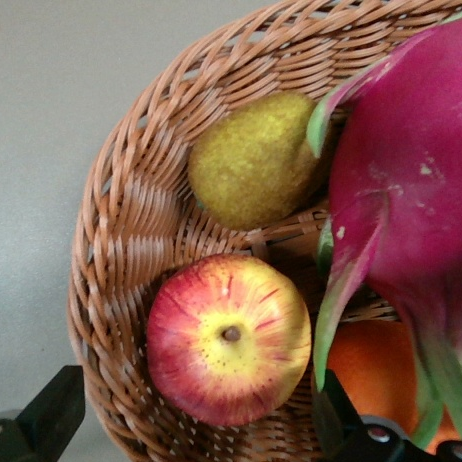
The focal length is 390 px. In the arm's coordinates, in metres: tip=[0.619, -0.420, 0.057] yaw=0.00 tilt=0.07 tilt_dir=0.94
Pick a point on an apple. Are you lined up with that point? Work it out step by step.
Apple: pixel (230, 327)
Where the gripper would land: (198, 390)
Offset right in the picture ~ 0.014 m
Offset up in the picture ~ 0.029 m
Picture right, in the arm's axes = (cos(yaw), sin(yaw)) = (cos(0.00), sin(0.00)) = (1.000, 0.000)
Picture up, in the arm's axes = (-sin(yaw), cos(yaw)) = (0.000, 1.000)
Move = offset right * picture right + offset up * picture up = 0.014 * (1.000, 0.000) + 0.029 * (0.000, 1.000) = (0.014, 0.029) m
New position = tip + move = (0.619, -0.420) + (0.014, 0.029) = (0.633, -0.391) m
Distance to move = sqrt(0.014**2 + 0.029**2) = 0.032 m
Lined up (within 0.02 m)? 0.032 >= 0.02, so no
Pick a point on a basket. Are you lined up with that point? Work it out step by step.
Basket: pixel (143, 227)
Where the gripper would land: (198, 390)
Offset right in the picture ~ -0.024 m
Offset up in the picture ~ 0.070 m
Picture right, in the arm's axes = (cos(yaw), sin(yaw)) = (cos(0.00), sin(0.00)) = (1.000, 0.000)
Picture up, in the arm's axes = (-sin(yaw), cos(yaw)) = (0.000, 1.000)
Move = offset right * picture right + offset up * picture up = -0.024 * (1.000, 0.000) + 0.070 * (0.000, 1.000) = (-0.024, 0.070) m
New position = tip + move = (0.619, -0.420) + (-0.024, 0.070) = (0.595, -0.350) m
Distance to move = sqrt((-0.024)**2 + 0.070**2) = 0.074 m
Lined up (within 0.02 m)? 0.074 >= 0.02, so no
